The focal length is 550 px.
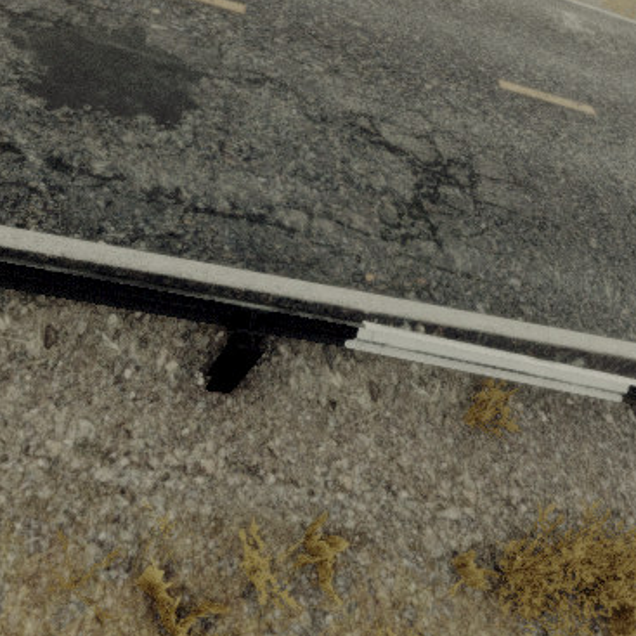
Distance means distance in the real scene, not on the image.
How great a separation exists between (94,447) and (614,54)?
981 centimetres

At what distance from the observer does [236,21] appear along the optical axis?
19.1ft

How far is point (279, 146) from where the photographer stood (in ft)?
17.0

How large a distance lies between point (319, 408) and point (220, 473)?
91 cm

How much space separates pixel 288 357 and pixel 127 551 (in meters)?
1.72

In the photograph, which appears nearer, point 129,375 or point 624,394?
point 129,375

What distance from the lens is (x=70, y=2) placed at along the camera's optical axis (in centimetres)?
495

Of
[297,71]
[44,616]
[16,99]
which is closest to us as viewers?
[44,616]

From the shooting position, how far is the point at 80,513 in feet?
11.2

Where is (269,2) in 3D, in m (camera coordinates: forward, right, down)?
(6.24, -0.59, -3.85)

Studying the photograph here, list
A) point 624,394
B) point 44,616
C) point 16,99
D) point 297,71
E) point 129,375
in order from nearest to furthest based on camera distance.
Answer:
point 44,616
point 129,375
point 16,99
point 624,394
point 297,71

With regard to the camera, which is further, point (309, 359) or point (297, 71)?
point (297, 71)

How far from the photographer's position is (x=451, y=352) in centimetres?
429

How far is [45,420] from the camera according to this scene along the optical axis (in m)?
3.52

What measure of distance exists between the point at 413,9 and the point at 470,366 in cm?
553

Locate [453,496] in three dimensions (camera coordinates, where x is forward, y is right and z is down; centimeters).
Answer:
(450, 95, 126)

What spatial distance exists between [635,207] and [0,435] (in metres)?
7.04

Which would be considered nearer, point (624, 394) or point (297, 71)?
point (624, 394)

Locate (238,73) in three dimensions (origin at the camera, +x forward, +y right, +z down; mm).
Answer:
(5413, -836, -2557)

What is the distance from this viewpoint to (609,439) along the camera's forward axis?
17.7 ft

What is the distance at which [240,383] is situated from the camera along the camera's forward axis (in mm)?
4188

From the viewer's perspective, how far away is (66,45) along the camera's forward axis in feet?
15.3

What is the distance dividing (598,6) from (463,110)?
21.4 feet
